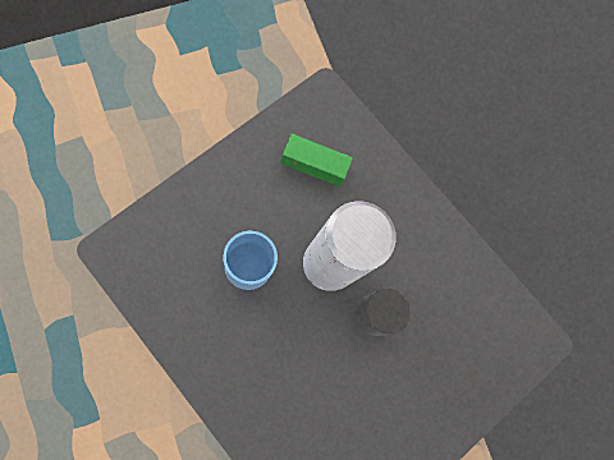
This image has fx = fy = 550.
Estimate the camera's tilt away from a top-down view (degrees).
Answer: About 16 deg
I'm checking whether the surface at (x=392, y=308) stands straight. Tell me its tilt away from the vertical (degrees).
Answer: About 90 deg
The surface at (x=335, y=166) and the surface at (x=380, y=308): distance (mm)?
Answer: About 143 millimetres
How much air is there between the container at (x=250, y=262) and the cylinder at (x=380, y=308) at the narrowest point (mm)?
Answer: About 87 millimetres
